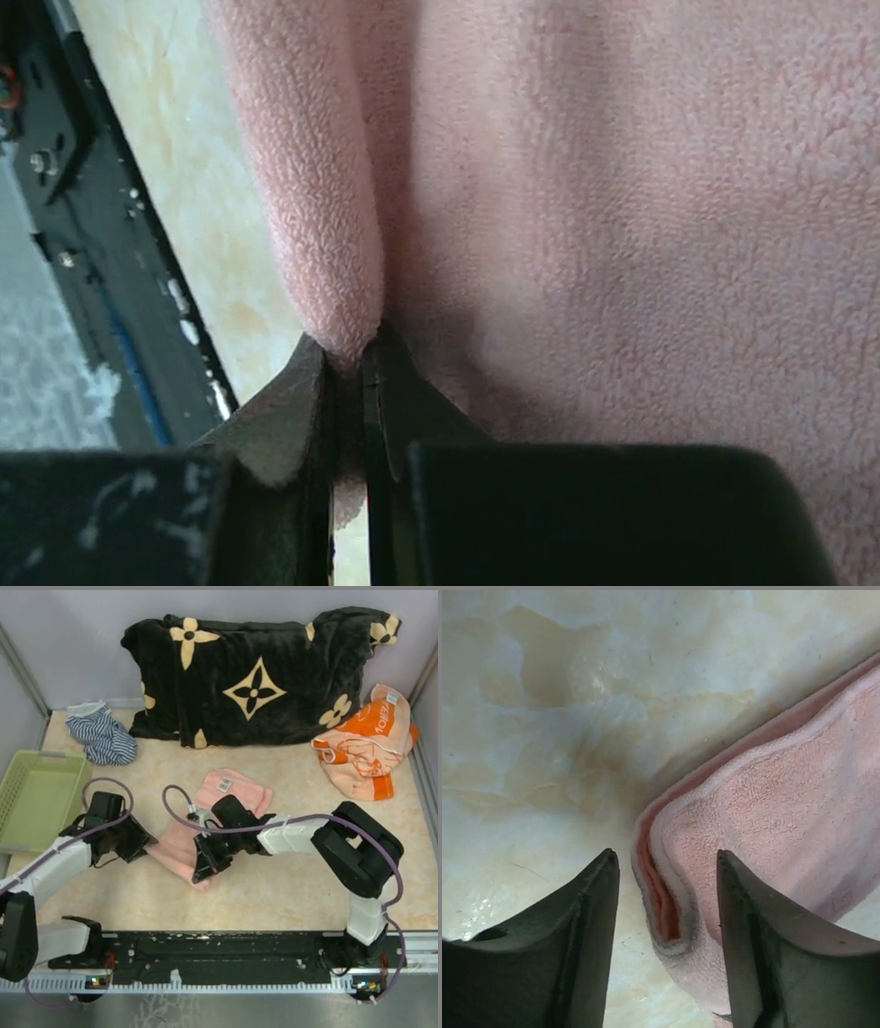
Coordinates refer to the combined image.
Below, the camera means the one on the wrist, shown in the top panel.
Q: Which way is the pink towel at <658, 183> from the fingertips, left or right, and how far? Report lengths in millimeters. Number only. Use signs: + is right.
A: +50
